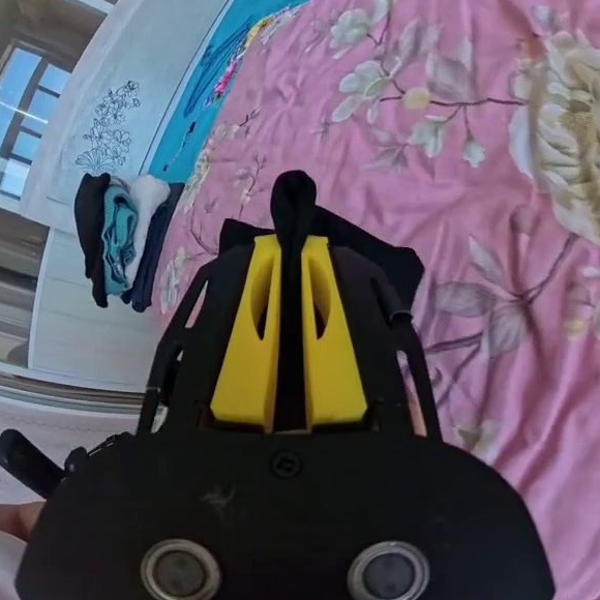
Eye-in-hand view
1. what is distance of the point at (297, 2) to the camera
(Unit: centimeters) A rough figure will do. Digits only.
44
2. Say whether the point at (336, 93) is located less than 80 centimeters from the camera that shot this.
yes
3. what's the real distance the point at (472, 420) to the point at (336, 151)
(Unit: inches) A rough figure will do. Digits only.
11
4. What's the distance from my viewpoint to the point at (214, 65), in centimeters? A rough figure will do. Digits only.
79
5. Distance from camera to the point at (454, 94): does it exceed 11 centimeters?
yes
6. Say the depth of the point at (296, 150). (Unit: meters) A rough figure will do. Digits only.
0.35
